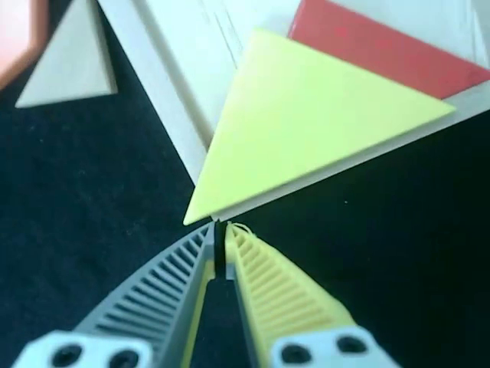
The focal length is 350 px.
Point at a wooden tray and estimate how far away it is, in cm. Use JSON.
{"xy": [164, 100], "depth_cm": 12.0}
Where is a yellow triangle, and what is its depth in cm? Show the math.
Pixel: (306, 130)
Edges: (262, 31), (320, 168)
Size in pixels = sqrt((320 - 262)**2 + (168 - 31)**2) = 149 px
Actual size ~ 4.7 cm
Depth = focal length * actual size / size in pixels = 350 * 4.7 / 149 = 11.0 cm
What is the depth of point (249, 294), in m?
0.092
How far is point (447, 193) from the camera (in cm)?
13.3
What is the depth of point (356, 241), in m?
0.139
